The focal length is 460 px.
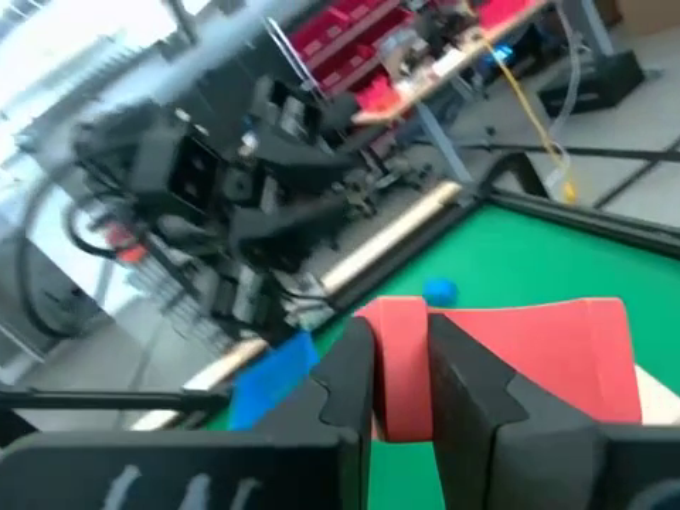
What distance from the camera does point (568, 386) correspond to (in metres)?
0.10

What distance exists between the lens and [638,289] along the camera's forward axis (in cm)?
37.9

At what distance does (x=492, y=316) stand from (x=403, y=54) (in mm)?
2451

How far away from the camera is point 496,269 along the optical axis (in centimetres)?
52.9

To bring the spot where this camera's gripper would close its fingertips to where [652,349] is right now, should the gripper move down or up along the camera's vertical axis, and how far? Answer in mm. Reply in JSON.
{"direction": "down", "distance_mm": 49}

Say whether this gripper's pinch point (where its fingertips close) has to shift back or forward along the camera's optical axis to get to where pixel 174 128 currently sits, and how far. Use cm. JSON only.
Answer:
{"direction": "forward", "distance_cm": 19.0}

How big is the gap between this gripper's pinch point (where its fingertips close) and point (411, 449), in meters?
0.33

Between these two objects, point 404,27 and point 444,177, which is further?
point 444,177

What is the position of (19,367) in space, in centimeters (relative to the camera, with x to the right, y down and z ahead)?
(-304.3, 106.8, 432.3)

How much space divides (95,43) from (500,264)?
444.1 cm

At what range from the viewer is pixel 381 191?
139.83 inches

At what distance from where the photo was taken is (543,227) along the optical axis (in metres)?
0.54

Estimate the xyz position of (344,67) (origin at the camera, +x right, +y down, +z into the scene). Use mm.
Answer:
(40, -1477, 3609)

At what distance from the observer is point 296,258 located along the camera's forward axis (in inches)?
12.15

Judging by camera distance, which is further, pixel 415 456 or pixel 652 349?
pixel 415 456

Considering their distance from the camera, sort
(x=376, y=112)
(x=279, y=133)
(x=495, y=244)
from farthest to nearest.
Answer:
(x=376, y=112), (x=495, y=244), (x=279, y=133)

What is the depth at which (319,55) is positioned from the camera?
3.57 metres

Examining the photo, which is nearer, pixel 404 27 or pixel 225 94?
pixel 404 27

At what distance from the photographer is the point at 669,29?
2597mm

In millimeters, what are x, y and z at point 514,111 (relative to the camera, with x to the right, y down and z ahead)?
(1239, -1018, 3227)

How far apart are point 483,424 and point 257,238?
0.24 metres

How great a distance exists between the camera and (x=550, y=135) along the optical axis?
256.1 centimetres

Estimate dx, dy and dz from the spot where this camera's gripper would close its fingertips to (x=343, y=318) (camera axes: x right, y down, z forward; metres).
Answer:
(-0.006, 0.071, 0.551)

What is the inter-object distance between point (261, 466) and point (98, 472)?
0.042 ft

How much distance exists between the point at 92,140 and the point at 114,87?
14.305 feet

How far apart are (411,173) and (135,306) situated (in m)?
2.73

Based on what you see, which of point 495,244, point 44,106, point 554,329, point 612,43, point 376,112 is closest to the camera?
point 554,329
